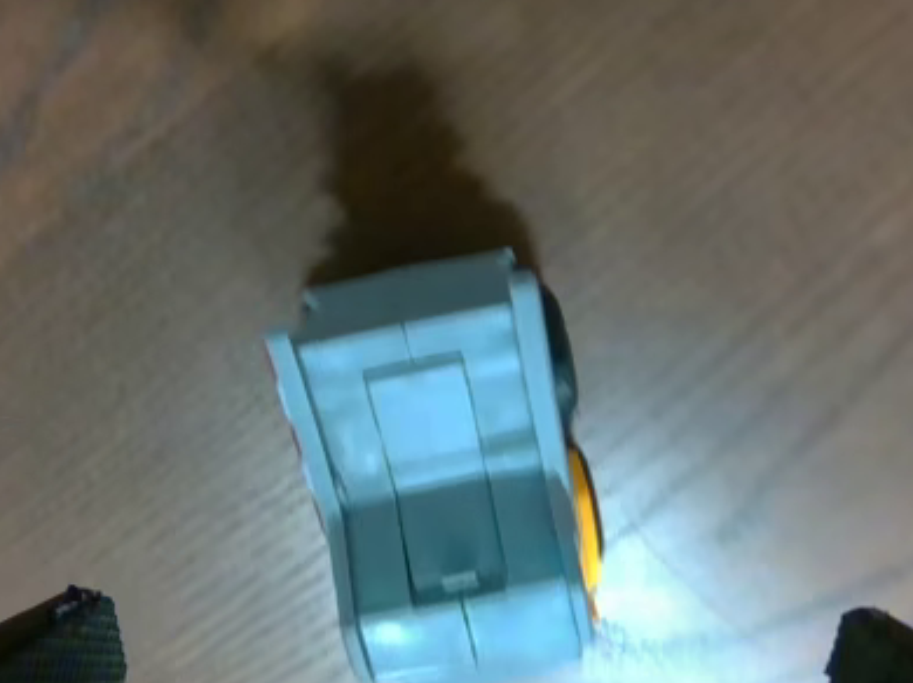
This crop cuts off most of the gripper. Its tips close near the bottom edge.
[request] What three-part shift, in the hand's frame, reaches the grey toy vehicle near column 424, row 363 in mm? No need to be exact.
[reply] left 8 mm / up 20 mm / forward 48 mm
